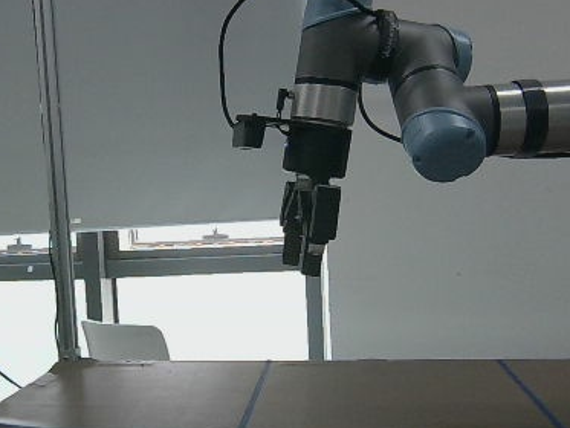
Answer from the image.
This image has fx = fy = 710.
Q1. Estimate depth: the surface at (527, 37).
a) 110 centimeters b) 23 centimeters c) 50 centimeters d) 239 centimeters
A1. d) 239 centimeters

Q2. Need to know the nearer one: the surface at (309, 249) or the surface at (152, 149).
a) the surface at (152, 149) b) the surface at (309, 249)
A2. b) the surface at (309, 249)

Q3. checking depth order, the surface at (531, 363) or the surface at (541, 333) nearer the camera?
a) the surface at (541, 333) b) the surface at (531, 363)
A3. b) the surface at (531, 363)

Q4. I want to know how far the surface at (136, 138) is from the camera.
a) 255 centimeters b) 446 centimeters c) 146 centimeters
A4. a) 255 centimeters

Q5. Judge whether the surface at (563, 98) lies more than 110 centimeters away from the camera.
a) No b) Yes
A5. a) No

Q6. What's the as-the-crow-flies distance from the surface at (527, 37) to the surface at (541, 333)?
a) 200 centimeters b) 46 centimeters c) 96 centimeters d) 420 centimeters
A6. c) 96 centimeters

